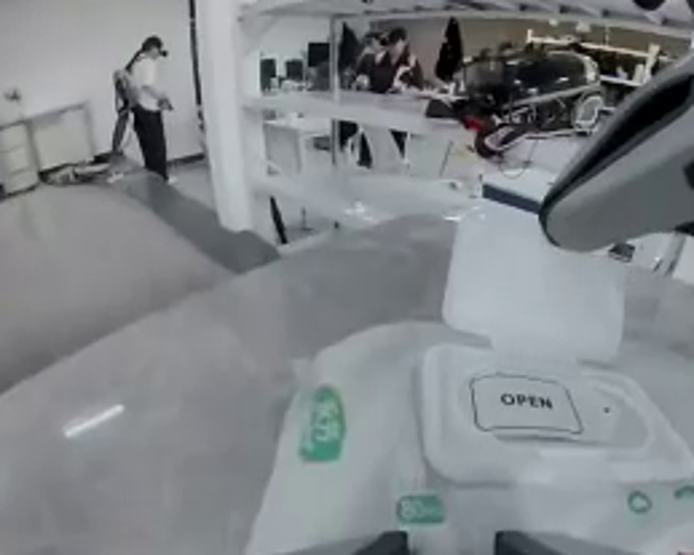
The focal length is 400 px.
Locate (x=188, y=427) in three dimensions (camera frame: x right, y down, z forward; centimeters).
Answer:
(-8.1, 7.2, 19.4)

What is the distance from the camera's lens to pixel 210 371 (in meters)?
0.230

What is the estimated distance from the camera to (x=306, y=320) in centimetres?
27.0

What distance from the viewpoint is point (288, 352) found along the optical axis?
0.241 metres

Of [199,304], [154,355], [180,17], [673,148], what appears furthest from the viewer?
[180,17]

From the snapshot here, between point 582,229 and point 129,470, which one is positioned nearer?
point 582,229

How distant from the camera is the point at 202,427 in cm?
19.3

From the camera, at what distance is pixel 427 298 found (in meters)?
0.291

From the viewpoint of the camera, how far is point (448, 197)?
199.0 cm

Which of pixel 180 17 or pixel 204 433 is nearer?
pixel 204 433

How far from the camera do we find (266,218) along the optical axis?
257.7cm

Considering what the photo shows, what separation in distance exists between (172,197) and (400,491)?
12.385 feet

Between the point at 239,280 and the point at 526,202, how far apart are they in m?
1.720

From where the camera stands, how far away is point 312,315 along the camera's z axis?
0.902 feet

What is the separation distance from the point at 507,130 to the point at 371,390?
3.380ft

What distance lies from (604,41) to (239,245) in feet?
17.061

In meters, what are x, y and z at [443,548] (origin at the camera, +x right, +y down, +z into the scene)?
(0.025, 0.077, 0.098)

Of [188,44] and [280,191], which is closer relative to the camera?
[280,191]

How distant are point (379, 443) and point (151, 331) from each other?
0.199 m

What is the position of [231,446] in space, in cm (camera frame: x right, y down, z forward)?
(-5.6, 7.7, 18.2)

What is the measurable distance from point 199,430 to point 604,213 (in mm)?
205

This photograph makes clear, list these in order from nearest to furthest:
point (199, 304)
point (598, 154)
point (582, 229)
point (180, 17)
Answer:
point (582, 229) → point (598, 154) → point (199, 304) → point (180, 17)

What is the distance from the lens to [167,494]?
6.31 inches
